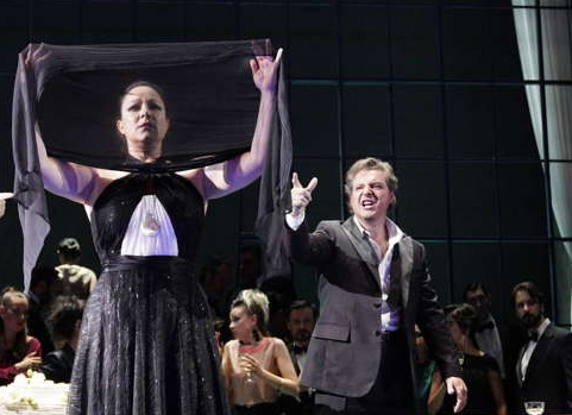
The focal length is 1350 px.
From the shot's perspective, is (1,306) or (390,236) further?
(1,306)

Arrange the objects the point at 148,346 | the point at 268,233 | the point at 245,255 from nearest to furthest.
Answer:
the point at 148,346 → the point at 268,233 → the point at 245,255

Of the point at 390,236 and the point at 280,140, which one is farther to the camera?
the point at 390,236

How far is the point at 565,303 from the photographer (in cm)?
1016

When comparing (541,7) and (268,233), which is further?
(541,7)

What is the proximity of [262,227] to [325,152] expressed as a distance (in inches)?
269

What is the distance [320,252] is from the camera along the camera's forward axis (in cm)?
530

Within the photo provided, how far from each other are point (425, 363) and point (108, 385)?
13.7 feet

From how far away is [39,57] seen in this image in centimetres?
444

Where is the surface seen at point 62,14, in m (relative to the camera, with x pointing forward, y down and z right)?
(11.56, -1.65, -1.92)

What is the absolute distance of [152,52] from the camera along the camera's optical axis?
4.64 m

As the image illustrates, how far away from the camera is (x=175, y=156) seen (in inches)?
166

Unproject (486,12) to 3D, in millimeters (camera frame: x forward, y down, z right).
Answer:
(11980, -1714, 1767)

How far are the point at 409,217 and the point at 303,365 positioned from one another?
6.28 meters

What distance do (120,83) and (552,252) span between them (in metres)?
6.27

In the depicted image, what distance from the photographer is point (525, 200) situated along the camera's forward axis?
459 inches

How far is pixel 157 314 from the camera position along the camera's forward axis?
3.95 metres

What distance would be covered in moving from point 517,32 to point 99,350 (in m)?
7.64

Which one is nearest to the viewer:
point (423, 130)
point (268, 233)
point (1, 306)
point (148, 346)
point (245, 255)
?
point (148, 346)

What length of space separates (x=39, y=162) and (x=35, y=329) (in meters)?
3.63

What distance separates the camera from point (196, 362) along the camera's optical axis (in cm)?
398

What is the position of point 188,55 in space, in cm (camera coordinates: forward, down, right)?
(463, -52, -33)

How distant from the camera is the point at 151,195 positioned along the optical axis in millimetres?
4054
